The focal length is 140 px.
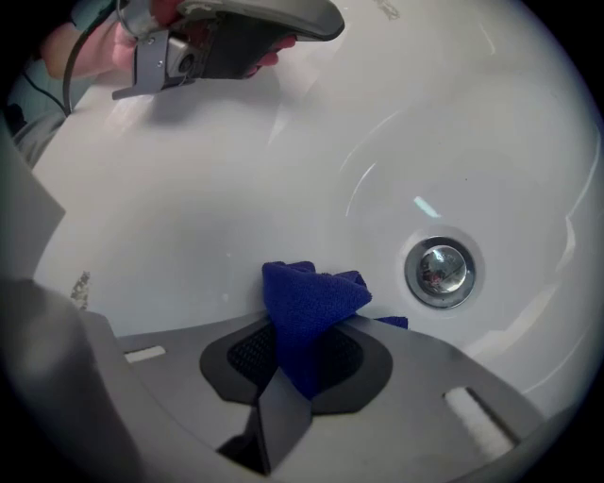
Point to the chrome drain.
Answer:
[441,273]

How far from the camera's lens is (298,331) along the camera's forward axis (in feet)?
0.241

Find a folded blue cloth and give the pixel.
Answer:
(311, 303)

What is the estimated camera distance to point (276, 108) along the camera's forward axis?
0.452ft
